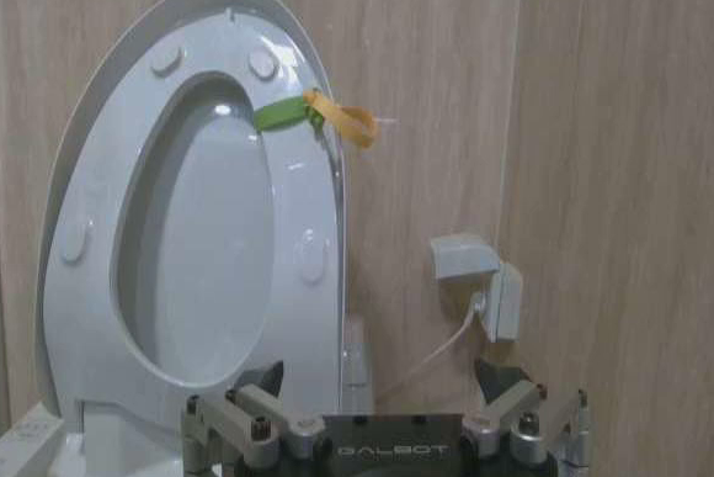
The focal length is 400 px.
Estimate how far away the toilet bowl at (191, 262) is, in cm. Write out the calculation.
Actual size ≈ 37.8 cm
Edges: (42, 254), (344, 271)
Size in the image = sqrt((344 - 42)^2 + (271 - 254)^2) = 302 px
Distance = focal length * actual size / size in the image = 400 * 37.8 / 302 = 50.1 cm
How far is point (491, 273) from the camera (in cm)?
69.8
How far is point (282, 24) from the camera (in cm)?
54.1
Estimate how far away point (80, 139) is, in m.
0.509
